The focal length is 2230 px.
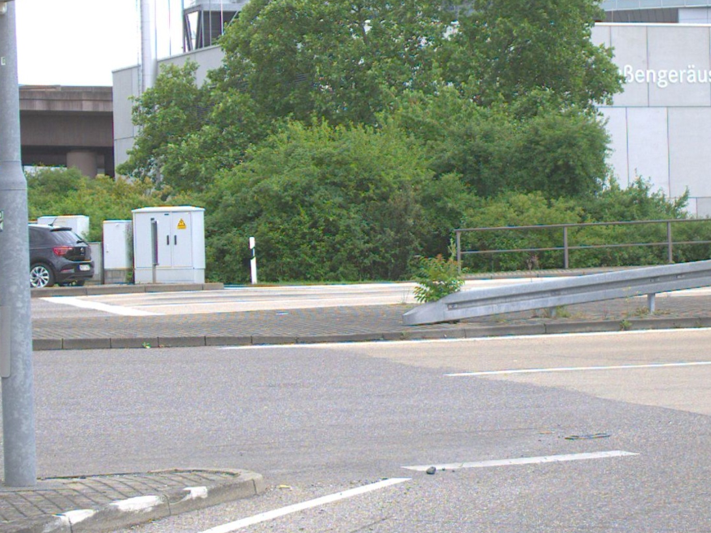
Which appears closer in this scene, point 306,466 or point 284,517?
point 284,517

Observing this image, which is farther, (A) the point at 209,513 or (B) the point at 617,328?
(B) the point at 617,328

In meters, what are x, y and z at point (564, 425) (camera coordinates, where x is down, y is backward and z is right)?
(1.09, -15.41, 1.44)

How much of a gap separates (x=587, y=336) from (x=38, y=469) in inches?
482

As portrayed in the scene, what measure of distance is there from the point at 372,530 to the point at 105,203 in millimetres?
43400

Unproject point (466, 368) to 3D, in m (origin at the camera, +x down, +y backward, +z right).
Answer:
(0.92, -20.42, 1.01)

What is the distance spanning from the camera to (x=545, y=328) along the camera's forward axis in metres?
24.9

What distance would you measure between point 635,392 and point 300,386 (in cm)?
278

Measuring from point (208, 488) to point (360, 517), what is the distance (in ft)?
3.10

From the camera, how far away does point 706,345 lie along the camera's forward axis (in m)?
23.4

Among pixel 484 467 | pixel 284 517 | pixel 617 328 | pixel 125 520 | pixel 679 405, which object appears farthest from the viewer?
pixel 617 328

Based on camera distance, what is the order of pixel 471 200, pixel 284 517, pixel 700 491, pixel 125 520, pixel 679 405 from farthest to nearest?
pixel 471 200, pixel 679 405, pixel 700 491, pixel 284 517, pixel 125 520

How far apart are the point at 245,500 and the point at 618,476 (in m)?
2.47

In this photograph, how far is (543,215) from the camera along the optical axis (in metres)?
50.8

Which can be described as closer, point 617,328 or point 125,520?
point 125,520

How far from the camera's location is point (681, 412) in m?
16.1

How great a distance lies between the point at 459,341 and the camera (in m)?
24.3

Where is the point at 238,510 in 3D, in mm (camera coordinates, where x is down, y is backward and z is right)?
(1211, -11159, -585)

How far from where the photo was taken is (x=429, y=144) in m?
54.1

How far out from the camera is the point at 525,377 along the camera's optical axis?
64.0ft

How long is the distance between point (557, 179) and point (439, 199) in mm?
3344

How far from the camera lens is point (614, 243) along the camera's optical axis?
5069cm

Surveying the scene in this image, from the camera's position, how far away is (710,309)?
27.6 metres
